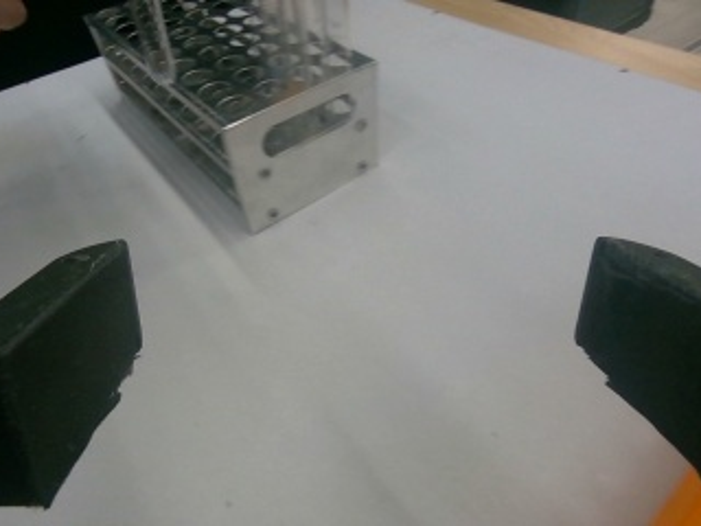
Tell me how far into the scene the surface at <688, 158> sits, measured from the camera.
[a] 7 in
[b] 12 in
[b]
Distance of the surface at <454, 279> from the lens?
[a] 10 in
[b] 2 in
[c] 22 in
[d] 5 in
[a]
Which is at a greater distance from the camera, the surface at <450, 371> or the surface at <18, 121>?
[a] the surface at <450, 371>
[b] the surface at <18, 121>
[b]
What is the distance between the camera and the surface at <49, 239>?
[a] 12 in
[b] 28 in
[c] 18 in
[a]
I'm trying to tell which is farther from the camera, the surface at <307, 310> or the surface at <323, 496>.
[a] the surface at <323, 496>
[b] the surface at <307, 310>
[b]
